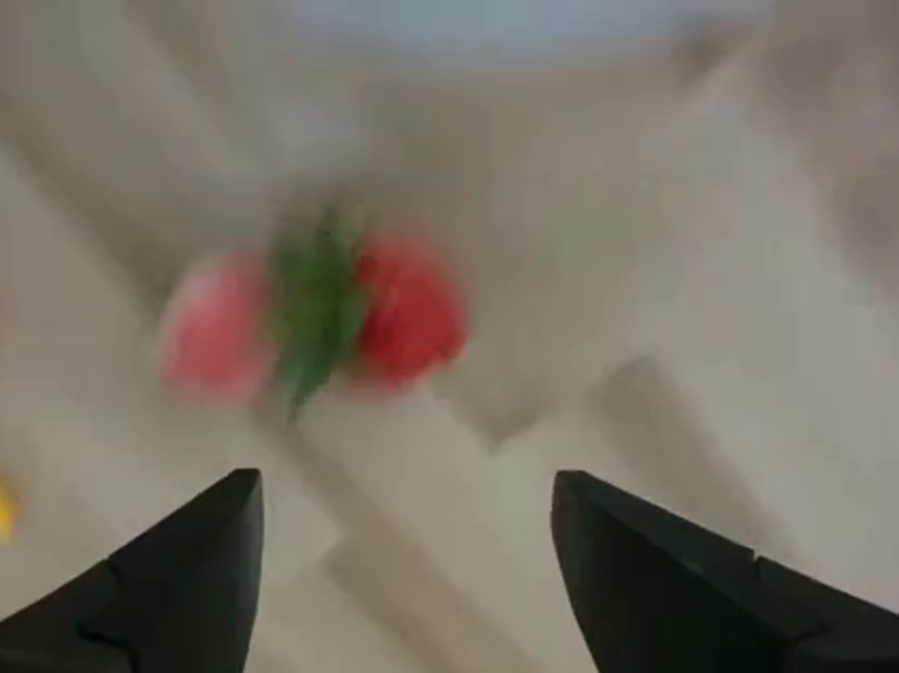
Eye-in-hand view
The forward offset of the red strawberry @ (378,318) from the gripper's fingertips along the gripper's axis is 4.6 centimeters.
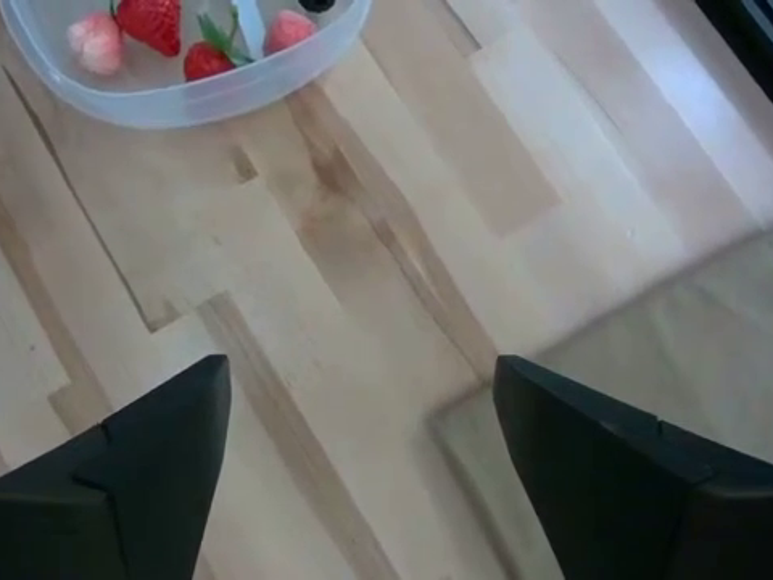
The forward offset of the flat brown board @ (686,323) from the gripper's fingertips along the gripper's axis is 15.0 centimeters.
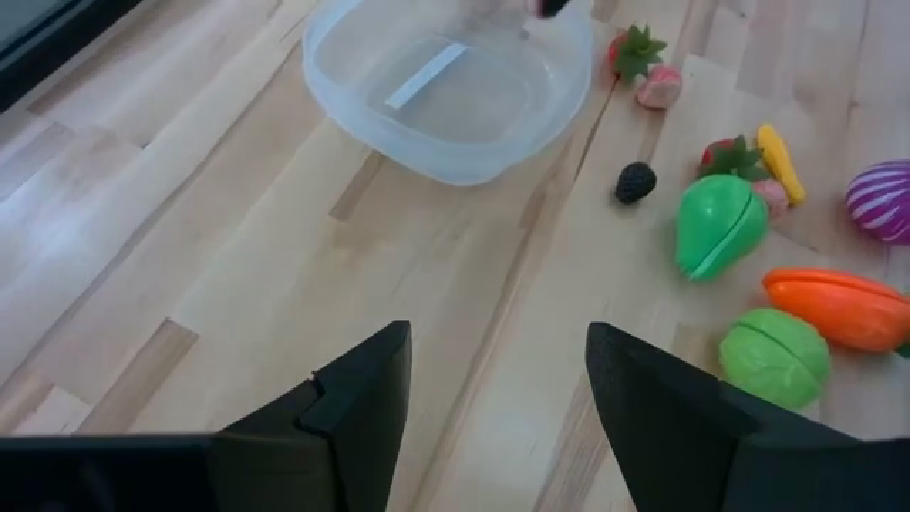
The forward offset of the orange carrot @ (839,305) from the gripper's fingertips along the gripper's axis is 13.1 centimeters.
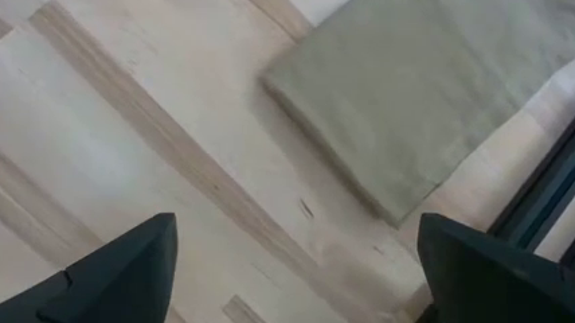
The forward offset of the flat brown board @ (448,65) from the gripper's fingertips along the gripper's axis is 18.5 centimeters.
